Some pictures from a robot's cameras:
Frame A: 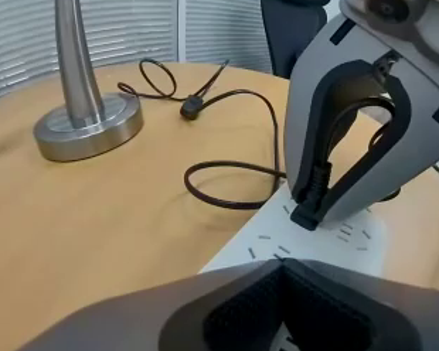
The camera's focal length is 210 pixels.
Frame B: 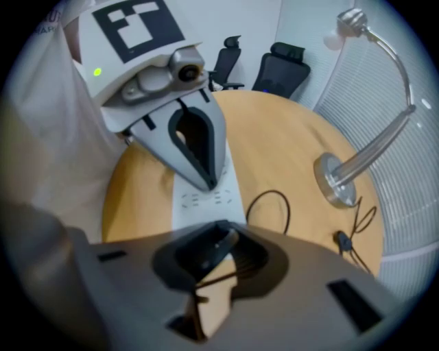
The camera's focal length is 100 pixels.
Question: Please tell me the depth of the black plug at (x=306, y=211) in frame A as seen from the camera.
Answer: 122 millimetres

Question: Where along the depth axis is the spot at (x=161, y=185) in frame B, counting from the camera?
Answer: 161 millimetres

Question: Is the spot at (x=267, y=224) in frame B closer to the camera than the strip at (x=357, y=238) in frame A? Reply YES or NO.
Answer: NO

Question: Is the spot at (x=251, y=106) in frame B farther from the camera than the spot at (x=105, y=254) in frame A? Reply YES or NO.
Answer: YES

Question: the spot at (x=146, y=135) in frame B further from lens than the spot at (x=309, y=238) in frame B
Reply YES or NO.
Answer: NO

